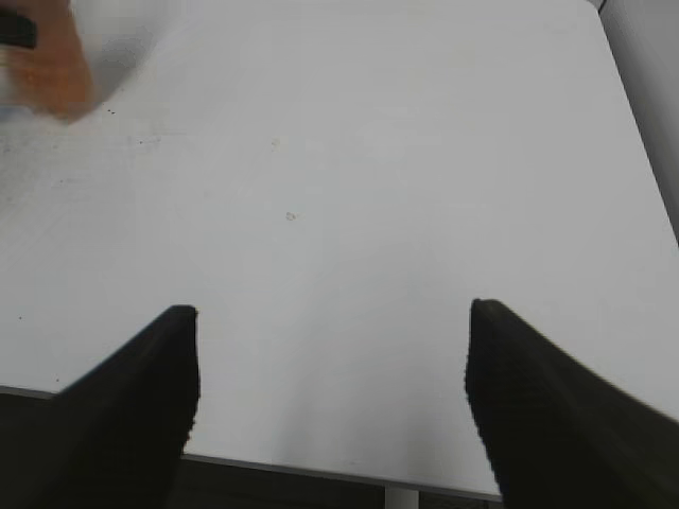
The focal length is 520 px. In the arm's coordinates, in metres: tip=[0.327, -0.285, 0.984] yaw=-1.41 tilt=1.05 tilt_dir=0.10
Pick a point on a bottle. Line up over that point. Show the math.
Bottle: at (48, 58)
Spot straight below the gripper: (291, 504)
Gap right in the picture ~ -0.211 m
Gap up in the picture ~ 0.319 m
Picture right, in the arm's axes = (cos(yaw), sin(yaw)) = (cos(-1.41), sin(-1.41)) = (0.160, -0.987)
Picture up, in the arm's axes = (-sin(yaw), cos(yaw)) = (0.987, 0.160)
Move = gap right * picture right + gap up * picture up = -0.211 * (0.160, -0.987) + 0.319 * (0.987, 0.160) = (0.281, 0.259) m
Target = tip + move = (0.327, -0.285) + (0.281, 0.259) = (0.608, -0.026) m
Length of the move = sqrt(0.281**2 + 0.259**2) = 0.382 m
Lined up to begin with (within 0.02 m)? 0.382 >= 0.02, so no
